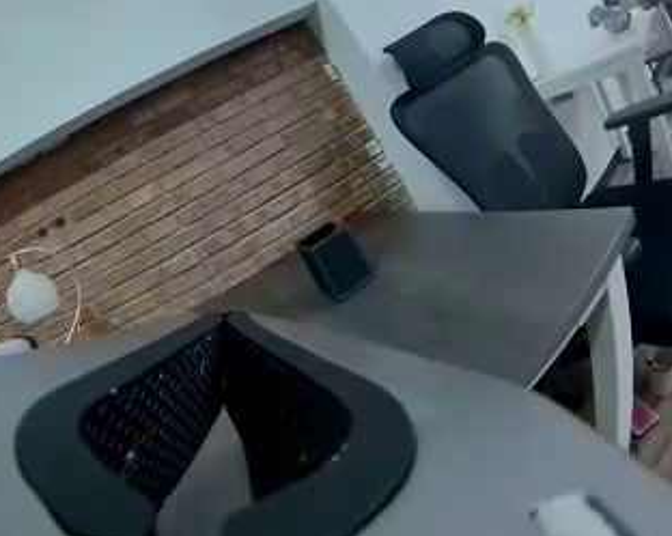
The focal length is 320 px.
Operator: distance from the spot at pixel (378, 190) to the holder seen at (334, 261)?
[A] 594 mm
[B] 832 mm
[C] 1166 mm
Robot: A
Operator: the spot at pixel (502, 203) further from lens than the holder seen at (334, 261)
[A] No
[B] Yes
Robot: B
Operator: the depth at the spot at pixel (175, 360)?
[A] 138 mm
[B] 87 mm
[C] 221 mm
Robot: B
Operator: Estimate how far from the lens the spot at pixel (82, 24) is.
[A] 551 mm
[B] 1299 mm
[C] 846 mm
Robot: A
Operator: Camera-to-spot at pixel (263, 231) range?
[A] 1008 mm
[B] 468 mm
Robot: A
